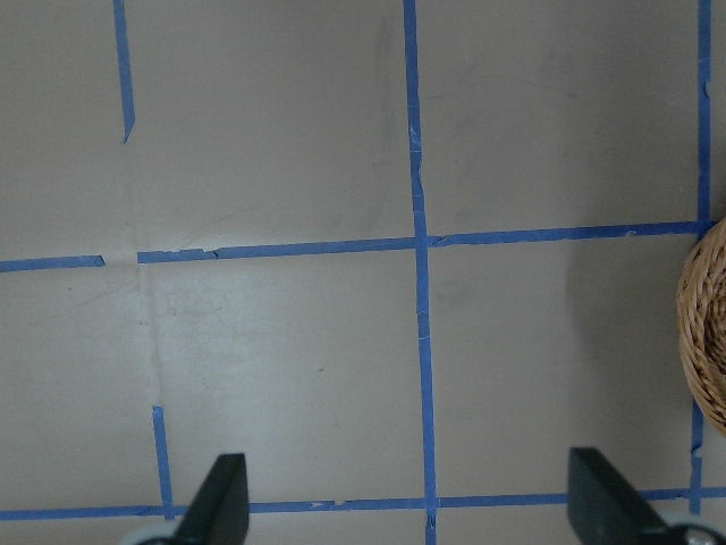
- Estimate the distance from the camera to the spot at (259,397).
- It's 475 mm away.
- Roughly how far is the spot at (259,397) from the spot at (641,228) in the actual scene?
- Best guess: 361 mm.
- Looking at this photo, what's the depth of the spot at (623,28)?
- The depth is 423 mm.
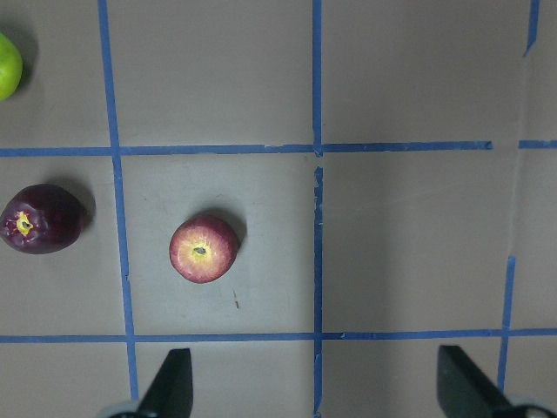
- Estimate the distance from the camera to the spot at (198,156).
- It's 479 mm away.
- Roughly how far is the spot at (473,16) from the spot at (254,152) in the actual scene?
- Best guess: 289 mm.
- Looking at this photo, what's the depth of the spot at (77,199)?
- The depth is 480 mm.
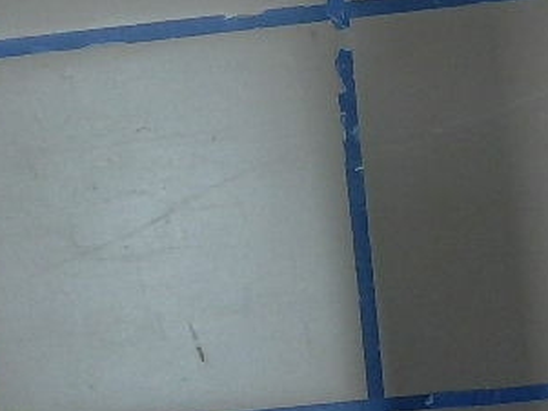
- Estimate the distance from the camera to the spot at (192,146).
- It's 486 mm away.
- Roughly how far is the spot at (175,351) from the spot at (77,290) in the actual scene?
- Best guess: 70 mm.
- Looking at this photo, what's the depth of the spot at (434,20)?
- The depth is 464 mm.
